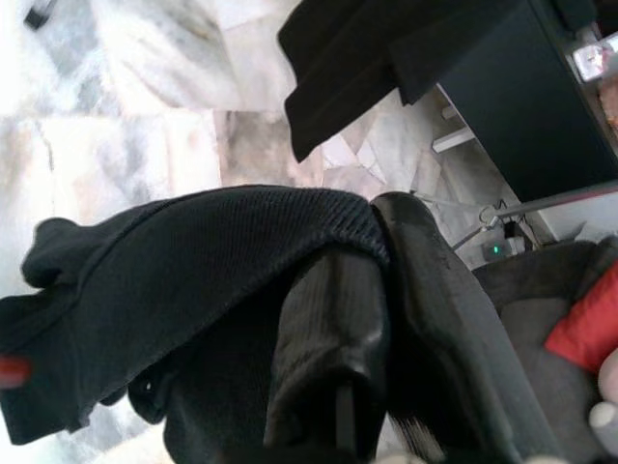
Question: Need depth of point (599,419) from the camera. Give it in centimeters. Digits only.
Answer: 87.9

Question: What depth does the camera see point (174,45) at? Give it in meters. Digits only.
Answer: 0.899

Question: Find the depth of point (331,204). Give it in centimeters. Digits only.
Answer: 7.2

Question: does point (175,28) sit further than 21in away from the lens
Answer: yep

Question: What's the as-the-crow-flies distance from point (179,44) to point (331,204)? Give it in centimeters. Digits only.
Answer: 98.5

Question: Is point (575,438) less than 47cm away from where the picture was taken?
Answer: nope

